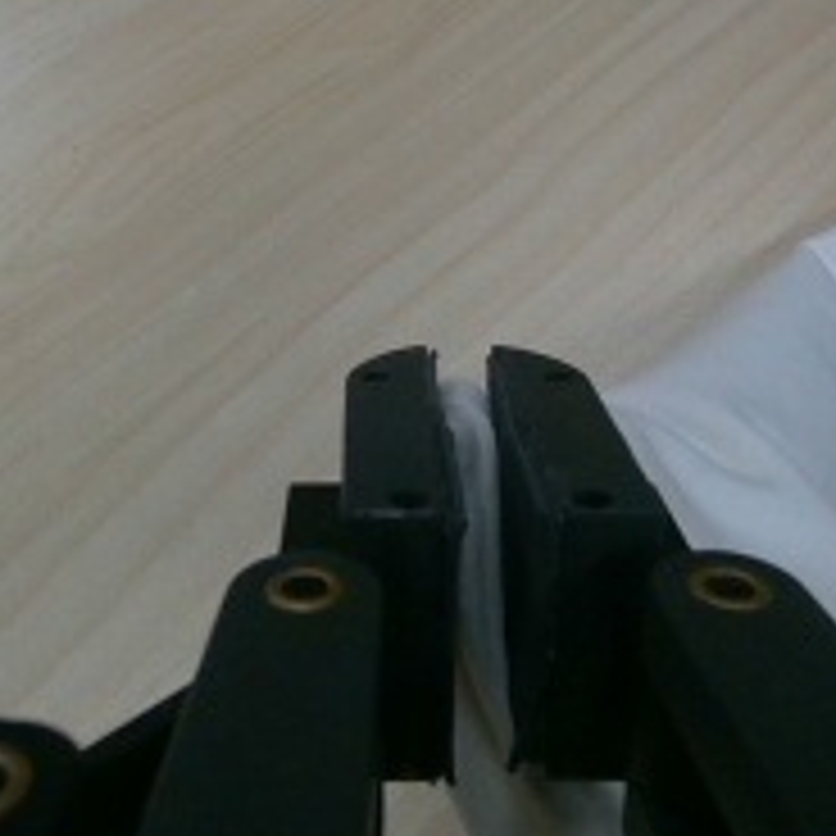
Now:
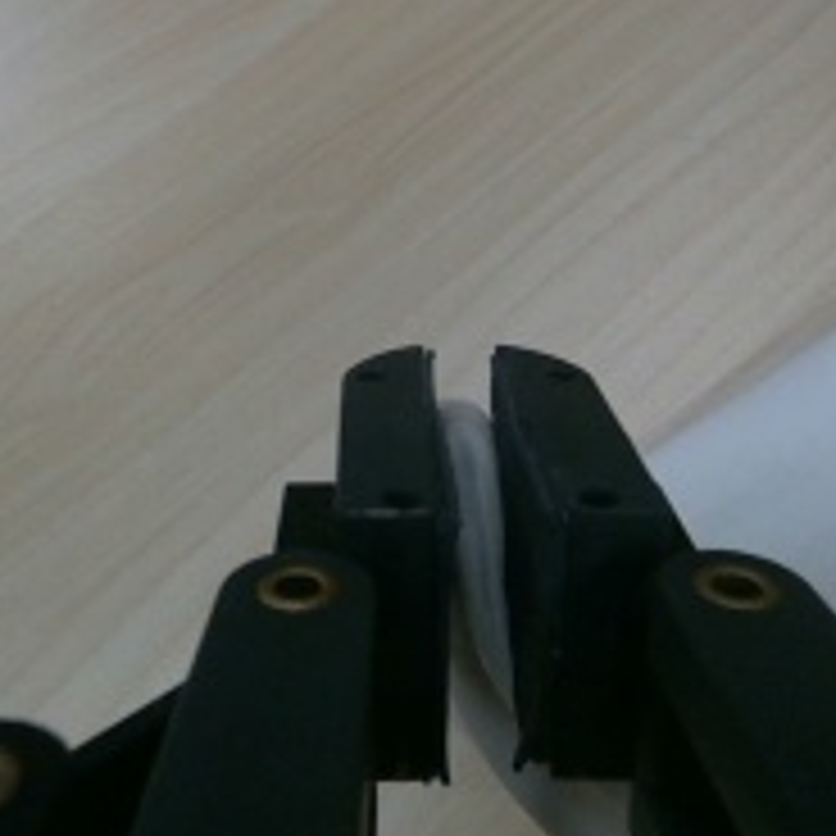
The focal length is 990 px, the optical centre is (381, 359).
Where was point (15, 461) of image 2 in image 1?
[35, 306]
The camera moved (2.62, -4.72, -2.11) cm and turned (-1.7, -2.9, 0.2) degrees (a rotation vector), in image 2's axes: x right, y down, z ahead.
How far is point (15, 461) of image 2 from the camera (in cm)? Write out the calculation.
Same point in image 1: (35, 306)
Lens distortion: small
Corrected for the turn = (35, 306) rotated by (1.7, 2.9, -0.2) degrees = (89, 279)
Disparity in y = 279 - 461 = -182 px
Pixels from centre = 279 - 359 = -80 px
Depth = (focal length × move down - pixels from centre × move ahead) / disparity = (990 × (-4.72) - (-80) × (-2.11)) / (-182) = (-4672.8 - 168.8) / (-182) = -4841.6 / (-182) = 26.6 cm
